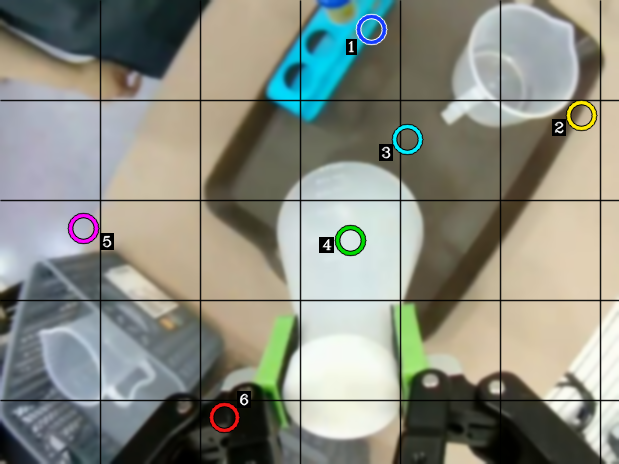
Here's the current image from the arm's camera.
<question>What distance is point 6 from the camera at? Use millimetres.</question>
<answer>~102 mm</answer>
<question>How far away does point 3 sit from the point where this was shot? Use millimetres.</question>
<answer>~402 mm</answer>
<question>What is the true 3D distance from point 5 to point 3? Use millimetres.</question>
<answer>~1586 mm</answer>
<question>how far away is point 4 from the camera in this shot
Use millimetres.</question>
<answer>~171 mm</answer>
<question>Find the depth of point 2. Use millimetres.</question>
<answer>~366 mm</answer>
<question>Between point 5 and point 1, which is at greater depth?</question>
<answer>Point 5</answer>
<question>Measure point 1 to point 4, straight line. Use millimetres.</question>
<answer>~307 mm</answer>
